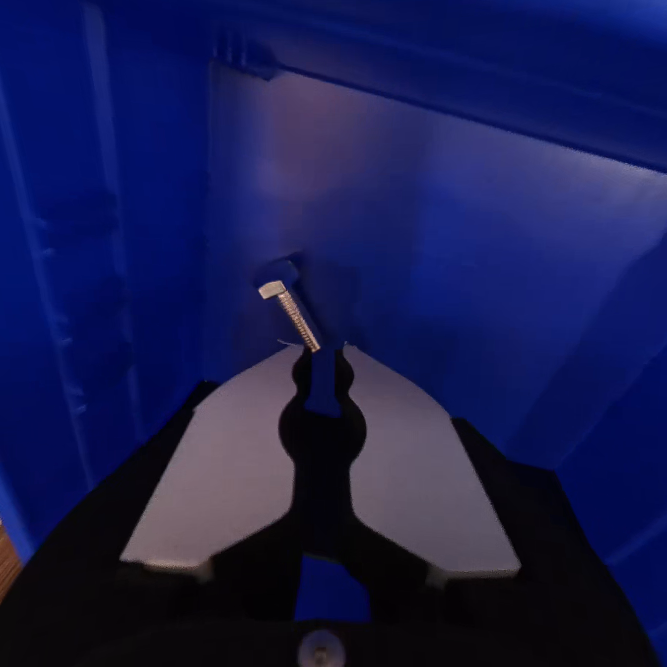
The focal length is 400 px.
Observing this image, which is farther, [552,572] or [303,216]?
[303,216]

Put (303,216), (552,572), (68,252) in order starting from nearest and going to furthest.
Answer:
(552,572) < (68,252) < (303,216)

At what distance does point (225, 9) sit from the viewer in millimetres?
73

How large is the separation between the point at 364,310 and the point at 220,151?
7.7 centimetres

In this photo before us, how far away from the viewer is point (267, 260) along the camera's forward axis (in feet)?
0.534

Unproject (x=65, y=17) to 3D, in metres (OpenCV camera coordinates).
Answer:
(-0.051, -0.059, 0.083)

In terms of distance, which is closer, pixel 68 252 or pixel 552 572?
pixel 552 572

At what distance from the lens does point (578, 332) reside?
160 millimetres

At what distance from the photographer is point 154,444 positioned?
82 millimetres

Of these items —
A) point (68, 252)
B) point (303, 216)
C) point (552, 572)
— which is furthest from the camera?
point (303, 216)

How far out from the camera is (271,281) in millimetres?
148

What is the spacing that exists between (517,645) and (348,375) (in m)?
0.077

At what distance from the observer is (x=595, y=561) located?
0.062 m

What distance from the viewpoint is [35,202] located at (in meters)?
0.085

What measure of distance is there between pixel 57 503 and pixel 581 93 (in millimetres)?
159

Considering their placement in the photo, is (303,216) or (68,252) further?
(303,216)

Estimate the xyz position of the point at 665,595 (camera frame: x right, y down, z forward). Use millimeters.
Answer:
(113, 89, 128)

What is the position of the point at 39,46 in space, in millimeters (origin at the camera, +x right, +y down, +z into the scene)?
(-54, -52, 79)

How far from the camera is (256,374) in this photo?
10.8 centimetres

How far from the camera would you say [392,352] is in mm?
176

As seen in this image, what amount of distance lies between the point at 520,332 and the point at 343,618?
0.136 m

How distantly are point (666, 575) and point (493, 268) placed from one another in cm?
12.2
